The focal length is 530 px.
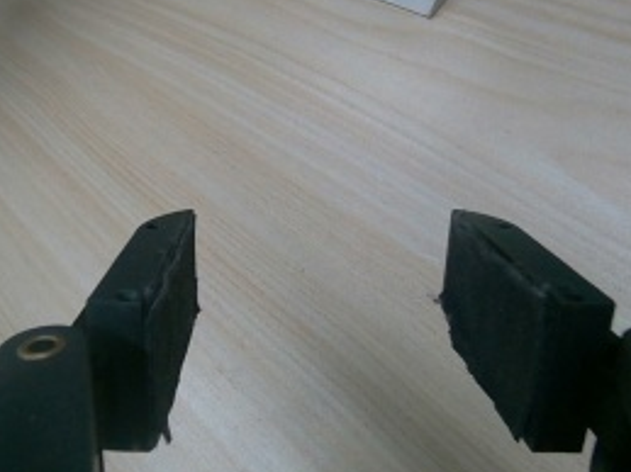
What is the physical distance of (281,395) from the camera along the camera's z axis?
159 mm

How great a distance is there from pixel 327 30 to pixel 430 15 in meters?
0.041

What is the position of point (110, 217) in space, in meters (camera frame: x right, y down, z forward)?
(-0.080, -0.007, 0.201)

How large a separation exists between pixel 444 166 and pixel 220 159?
0.083 meters

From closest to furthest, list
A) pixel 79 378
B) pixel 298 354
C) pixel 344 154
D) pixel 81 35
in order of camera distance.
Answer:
1. pixel 79 378
2. pixel 298 354
3. pixel 344 154
4. pixel 81 35

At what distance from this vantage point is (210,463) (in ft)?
0.510

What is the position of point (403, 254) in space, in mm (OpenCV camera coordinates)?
(27, 6, 170)

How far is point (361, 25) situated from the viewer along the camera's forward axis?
21.3cm

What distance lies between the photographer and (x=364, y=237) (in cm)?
17.5

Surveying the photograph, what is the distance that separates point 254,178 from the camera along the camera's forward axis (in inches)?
7.63

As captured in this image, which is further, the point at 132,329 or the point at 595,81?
the point at 595,81

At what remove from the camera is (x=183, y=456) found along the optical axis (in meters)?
0.158

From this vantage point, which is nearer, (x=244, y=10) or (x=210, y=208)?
(x=210, y=208)

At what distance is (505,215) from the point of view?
168 mm

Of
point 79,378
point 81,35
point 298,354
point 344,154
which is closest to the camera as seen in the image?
point 79,378

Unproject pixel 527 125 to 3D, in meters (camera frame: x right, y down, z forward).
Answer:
(0.069, -0.037, 0.178)

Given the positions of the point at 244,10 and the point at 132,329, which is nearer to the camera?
the point at 132,329

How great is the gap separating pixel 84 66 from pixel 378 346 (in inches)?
7.54

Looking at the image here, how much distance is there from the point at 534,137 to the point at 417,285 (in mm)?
63

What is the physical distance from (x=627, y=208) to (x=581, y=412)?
0.107 meters

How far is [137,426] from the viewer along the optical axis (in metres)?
0.075

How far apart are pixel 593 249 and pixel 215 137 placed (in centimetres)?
13.5

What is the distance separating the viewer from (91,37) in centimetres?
25.1
